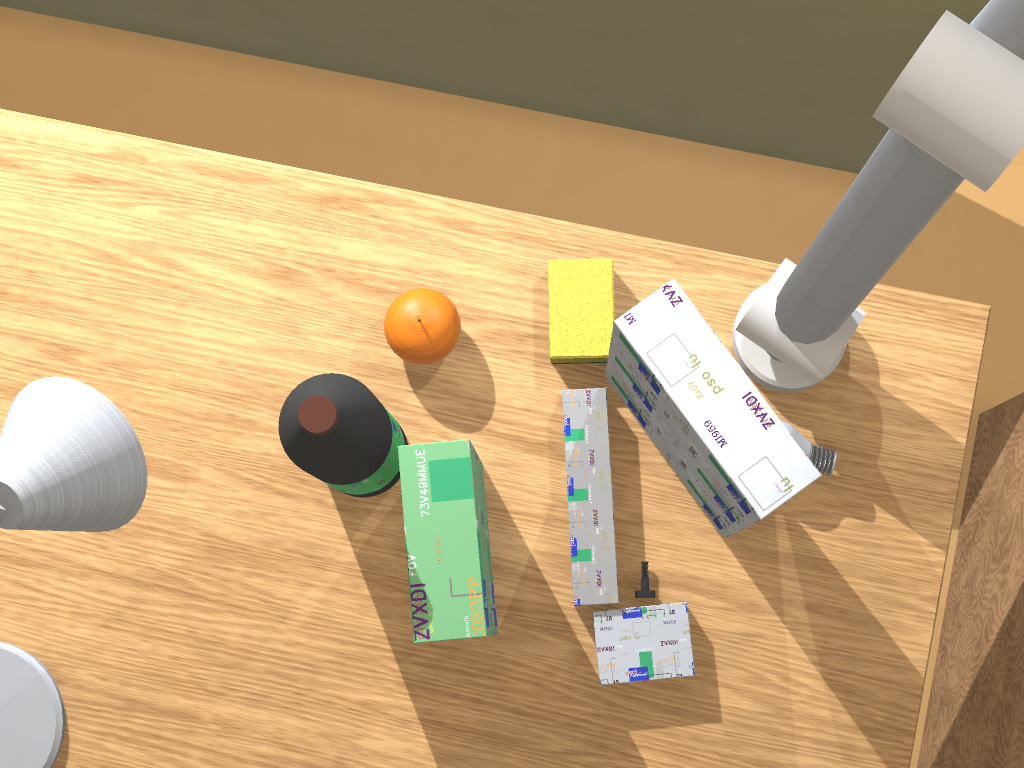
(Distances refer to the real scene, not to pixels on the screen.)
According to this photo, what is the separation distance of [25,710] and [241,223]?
0.512 meters

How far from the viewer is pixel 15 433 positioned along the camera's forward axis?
1.271m

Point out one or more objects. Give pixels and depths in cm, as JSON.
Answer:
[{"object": "bottle", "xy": [341, 435], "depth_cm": 137.3}, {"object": "box", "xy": [590, 497], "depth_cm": 160.0}]

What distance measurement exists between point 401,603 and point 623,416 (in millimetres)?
279

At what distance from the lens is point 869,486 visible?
163.0 centimetres

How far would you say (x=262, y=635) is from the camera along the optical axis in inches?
64.11

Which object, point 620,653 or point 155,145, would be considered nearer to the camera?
point 620,653

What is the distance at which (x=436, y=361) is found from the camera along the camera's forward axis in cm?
162.6

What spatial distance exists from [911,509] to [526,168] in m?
0.957

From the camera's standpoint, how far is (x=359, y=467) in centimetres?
141.3

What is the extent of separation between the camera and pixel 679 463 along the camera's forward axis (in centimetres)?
156.4

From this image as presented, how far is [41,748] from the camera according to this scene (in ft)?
5.257

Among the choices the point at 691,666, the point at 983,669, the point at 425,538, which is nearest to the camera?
the point at 425,538

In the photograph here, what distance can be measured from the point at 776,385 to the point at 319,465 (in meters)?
0.467

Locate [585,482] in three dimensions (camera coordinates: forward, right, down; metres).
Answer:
(1.602, 0.069, 0.093)

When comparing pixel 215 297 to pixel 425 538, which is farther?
pixel 215 297

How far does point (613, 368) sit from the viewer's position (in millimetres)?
1549

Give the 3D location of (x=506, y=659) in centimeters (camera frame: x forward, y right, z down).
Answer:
(161.8, -0.5, 26.2)
